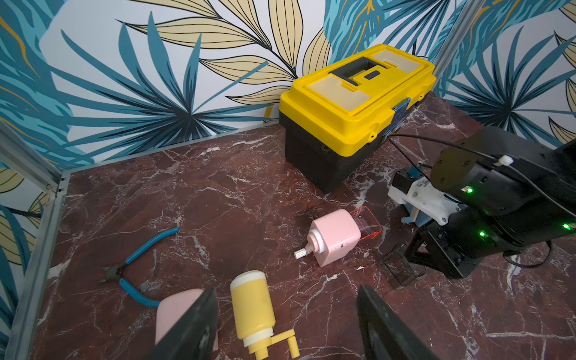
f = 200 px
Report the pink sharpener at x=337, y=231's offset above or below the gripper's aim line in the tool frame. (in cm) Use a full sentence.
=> The gripper's vertical error to the pink sharpener at x=337, y=231, expressed in its own frame, is 12.0 cm down.
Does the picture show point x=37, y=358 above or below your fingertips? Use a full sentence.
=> In the picture, point x=37, y=358 is below the fingertips.
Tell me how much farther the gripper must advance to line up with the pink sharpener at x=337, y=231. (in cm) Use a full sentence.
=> Only counting the approach direction, the pink sharpener at x=337, y=231 is forward of the fingertip plane by 17.9 cm.
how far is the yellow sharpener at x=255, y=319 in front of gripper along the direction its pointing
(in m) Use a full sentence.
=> Projected onto the approach axis, the distance from the fingertips to the yellow sharpener at x=255, y=319 comes to 0.076 m.
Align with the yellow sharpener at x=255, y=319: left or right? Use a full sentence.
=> To line up with the yellow sharpener at x=255, y=319, the gripper must shift left.
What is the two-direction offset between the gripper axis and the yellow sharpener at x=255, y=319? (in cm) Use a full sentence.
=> The sideways and vertical offset from the gripper's axis to the yellow sharpener at x=255, y=319 is 3.7 cm left and 15.2 cm down.
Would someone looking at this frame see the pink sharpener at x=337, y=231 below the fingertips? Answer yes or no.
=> No.
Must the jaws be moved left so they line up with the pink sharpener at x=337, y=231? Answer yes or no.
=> no
